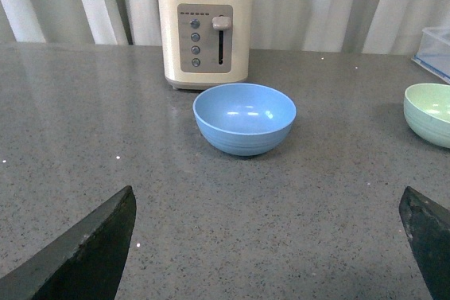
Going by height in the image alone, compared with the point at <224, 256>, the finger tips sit higher.
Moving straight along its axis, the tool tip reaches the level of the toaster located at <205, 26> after 0.437 meters.
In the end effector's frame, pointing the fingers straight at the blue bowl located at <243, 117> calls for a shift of 0.005 meters to the right and 0.151 meters down.
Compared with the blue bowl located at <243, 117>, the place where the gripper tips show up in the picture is lower.
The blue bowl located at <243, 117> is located 0.377 meters from the end effector's fingertips.
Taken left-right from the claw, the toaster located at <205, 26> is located 0.055 meters to the left.
